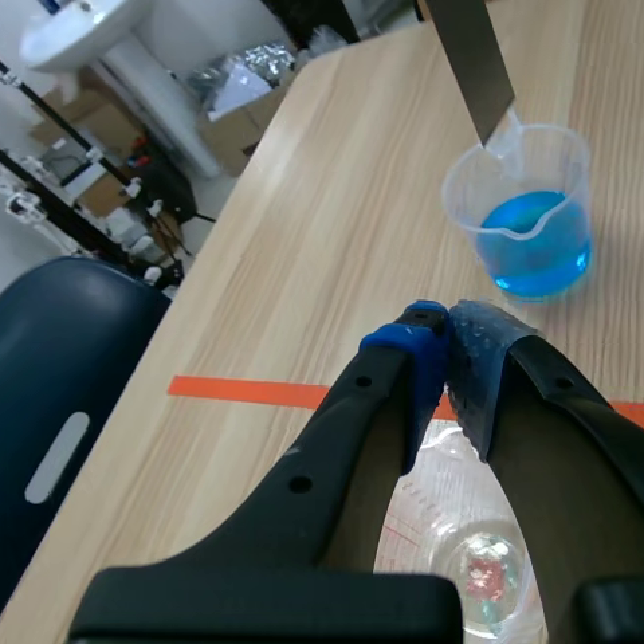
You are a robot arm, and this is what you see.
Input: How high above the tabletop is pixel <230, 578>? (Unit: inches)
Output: 10.4
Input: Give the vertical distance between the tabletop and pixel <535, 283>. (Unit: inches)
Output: 0.9
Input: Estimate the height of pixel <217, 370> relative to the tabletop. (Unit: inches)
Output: 0.0
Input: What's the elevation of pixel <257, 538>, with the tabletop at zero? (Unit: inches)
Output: 10.0
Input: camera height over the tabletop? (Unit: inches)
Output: 12.0
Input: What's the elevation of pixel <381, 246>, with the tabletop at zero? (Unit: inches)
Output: 0.0
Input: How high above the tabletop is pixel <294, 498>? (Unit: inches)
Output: 9.8
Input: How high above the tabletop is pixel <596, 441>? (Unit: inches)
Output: 9.1
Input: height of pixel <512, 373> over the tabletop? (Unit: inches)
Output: 8.9
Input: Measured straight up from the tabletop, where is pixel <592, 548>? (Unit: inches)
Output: 8.8
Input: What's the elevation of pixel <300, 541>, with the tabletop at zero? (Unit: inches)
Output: 9.9
